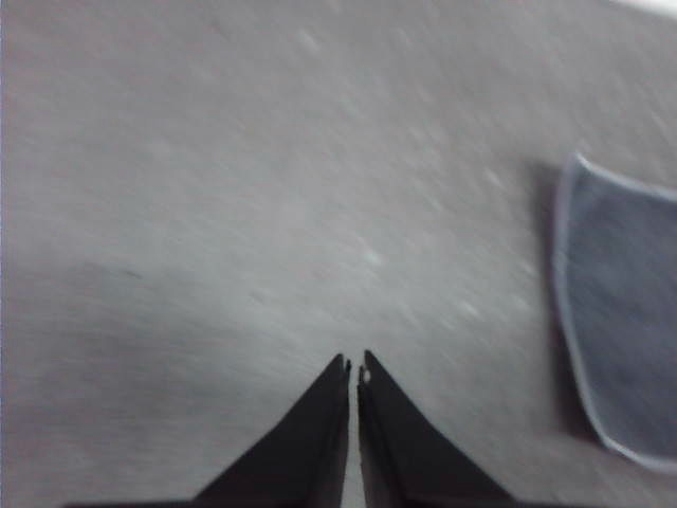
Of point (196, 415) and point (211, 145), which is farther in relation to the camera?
point (211, 145)

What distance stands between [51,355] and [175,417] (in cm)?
7.4

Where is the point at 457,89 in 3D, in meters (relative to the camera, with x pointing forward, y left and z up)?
(0.468, -0.102, 0.159)

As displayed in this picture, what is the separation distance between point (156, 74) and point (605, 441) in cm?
41.0

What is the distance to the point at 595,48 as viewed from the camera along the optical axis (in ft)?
1.89

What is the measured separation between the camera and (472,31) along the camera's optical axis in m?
0.53

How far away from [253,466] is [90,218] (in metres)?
0.28

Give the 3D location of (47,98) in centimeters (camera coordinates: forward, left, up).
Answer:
(34.0, 21.5, 10.9)

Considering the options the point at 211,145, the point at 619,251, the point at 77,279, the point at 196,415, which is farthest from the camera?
the point at 619,251

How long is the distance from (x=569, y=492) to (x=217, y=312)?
9.35 inches

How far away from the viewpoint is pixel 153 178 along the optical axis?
32.9 cm

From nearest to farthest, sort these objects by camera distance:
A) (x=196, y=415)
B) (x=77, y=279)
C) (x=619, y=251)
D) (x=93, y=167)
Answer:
(x=196, y=415) < (x=77, y=279) < (x=93, y=167) < (x=619, y=251)

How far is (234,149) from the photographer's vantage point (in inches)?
14.16

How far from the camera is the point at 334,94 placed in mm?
420

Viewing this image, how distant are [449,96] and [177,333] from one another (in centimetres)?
32.8

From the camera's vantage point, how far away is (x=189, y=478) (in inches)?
9.57

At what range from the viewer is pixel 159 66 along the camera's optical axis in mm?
383

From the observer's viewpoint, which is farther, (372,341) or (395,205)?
(395,205)

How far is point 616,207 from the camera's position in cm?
43.5

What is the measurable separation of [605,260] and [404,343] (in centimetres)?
20.0

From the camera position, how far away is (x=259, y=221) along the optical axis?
33.3 cm

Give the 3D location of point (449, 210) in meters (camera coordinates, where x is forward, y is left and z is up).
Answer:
(0.384, -0.078, 0.034)
